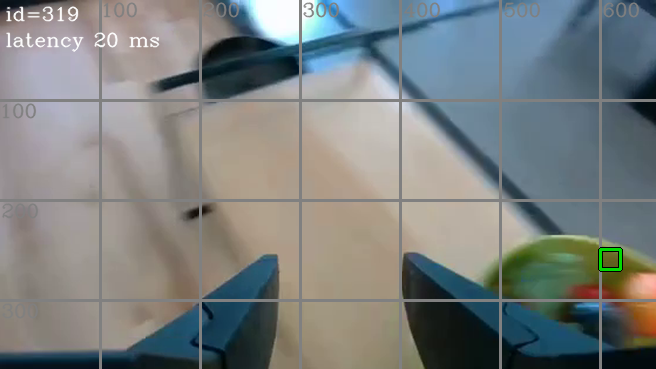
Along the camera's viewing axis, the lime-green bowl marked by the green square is 19.7 centimeters out.
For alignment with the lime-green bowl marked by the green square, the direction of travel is right.
